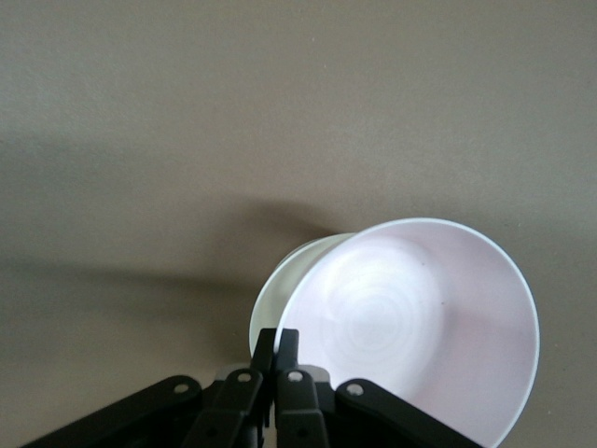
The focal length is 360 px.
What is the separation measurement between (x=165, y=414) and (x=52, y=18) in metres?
0.215

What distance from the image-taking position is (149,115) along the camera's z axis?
21.2 cm

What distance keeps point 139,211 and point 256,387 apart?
149mm

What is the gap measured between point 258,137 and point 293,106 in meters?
0.029

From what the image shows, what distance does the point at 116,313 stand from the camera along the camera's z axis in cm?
22.8

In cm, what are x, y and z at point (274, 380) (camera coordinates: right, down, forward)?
(-1.0, 5.6, 13.3)

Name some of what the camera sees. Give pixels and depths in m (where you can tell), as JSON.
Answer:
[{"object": "pink bowl", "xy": [420, 337], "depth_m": 0.214}, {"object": "white bowl", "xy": [281, 299]}]

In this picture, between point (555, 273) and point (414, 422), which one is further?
point (555, 273)

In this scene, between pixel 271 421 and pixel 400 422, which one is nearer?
pixel 400 422

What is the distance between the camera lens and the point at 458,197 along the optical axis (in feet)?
0.835

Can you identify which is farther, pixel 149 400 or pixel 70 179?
pixel 70 179

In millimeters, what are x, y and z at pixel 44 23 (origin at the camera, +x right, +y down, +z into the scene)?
(-140, -111, 195)

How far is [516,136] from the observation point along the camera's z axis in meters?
0.254

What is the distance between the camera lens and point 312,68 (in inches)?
8.75

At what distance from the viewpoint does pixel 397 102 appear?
23.5cm

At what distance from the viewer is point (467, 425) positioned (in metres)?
0.183

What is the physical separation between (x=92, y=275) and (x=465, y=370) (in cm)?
22.5

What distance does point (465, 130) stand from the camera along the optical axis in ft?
0.809
